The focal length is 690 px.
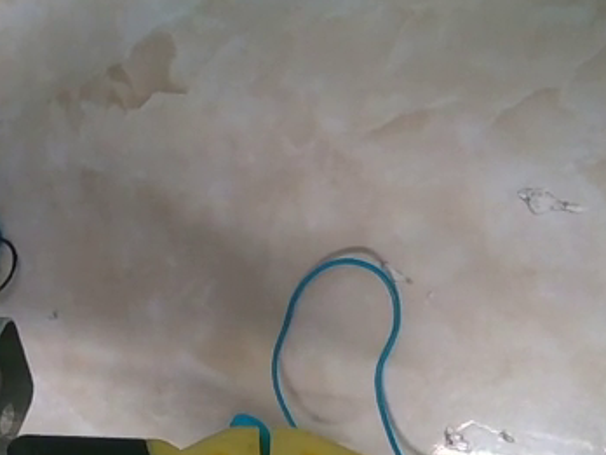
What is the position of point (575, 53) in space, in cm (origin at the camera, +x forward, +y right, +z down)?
(18.3, 7.2, -4.6)

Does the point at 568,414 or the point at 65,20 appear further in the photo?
the point at 65,20

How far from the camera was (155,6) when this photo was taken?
26.2 centimetres

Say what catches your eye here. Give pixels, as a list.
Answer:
- blue cable (340, 262)

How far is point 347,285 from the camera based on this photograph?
0.230 meters

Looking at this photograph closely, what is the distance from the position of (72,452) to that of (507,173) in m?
0.138

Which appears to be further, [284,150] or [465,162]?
[284,150]

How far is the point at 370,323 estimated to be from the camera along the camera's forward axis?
0.227 m

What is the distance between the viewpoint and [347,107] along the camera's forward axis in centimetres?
22.2

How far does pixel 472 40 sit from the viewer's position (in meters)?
0.197

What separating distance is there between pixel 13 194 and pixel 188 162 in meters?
0.119

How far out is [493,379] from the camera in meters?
0.206

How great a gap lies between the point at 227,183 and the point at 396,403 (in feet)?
0.319

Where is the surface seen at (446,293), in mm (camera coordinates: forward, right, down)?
(211, 43, 20)

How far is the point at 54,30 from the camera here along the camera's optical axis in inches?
11.70

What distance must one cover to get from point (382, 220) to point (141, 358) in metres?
0.130

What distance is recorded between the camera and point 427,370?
0.217 m

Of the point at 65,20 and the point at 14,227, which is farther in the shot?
the point at 14,227
